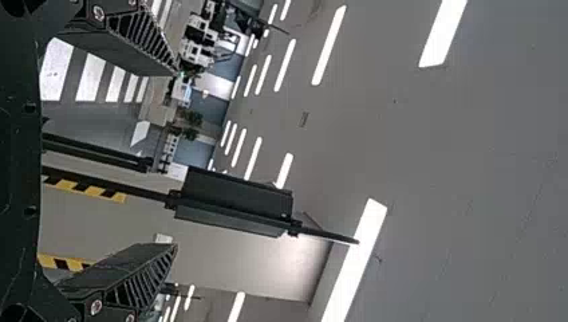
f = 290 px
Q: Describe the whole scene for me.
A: The view is tilted on its side and shows a large indoor space with a broad grey surface across the right. Dark mechanical parts, including ridged gripper pieces, come in from the left edge. Some equipment and greenery appear small in the background near the top.
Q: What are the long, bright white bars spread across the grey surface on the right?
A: They look like strip lights.
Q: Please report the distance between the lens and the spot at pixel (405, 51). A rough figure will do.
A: Approximately 9 ft.
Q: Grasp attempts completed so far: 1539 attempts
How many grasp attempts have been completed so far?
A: 1539 attempts
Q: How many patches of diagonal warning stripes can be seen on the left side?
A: Two
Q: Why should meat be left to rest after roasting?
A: Resting lets the juices settle back through the meat, so less runs out when it is cut.
